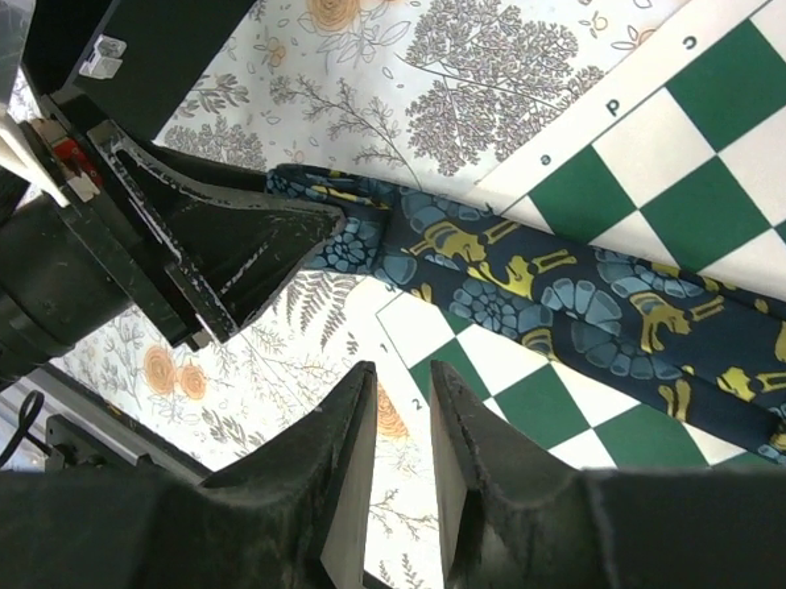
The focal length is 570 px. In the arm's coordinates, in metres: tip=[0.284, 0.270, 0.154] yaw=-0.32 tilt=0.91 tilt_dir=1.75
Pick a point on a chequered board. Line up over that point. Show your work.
Chequered board: pixel (762, 173)
Spot straight below the gripper: (561, 315)
Gap right in the image ≈ 0.077 m
Gap up in the image ≈ 0.060 m
Image right, in the arm's axes = (cos(yaw), sin(yaw)) = (cos(-0.32), sin(-0.32)) = (0.949, -0.315)
Image up, in the arm's axes = (-sin(yaw), cos(yaw)) = (0.315, 0.949)
Move = gap right × image right + gap up × image up = 0.077 × (0.949, -0.315) + 0.060 × (0.315, 0.949) = (0.092, 0.033) m
Goal = tip + move = (0.284, 0.270) + (0.092, 0.033) = (0.376, 0.303) m
Length of the move = √(0.092² + 0.033²) = 0.098 m
Lined up to begin with (within 0.02 m)? 0.098 ≥ 0.02, so no
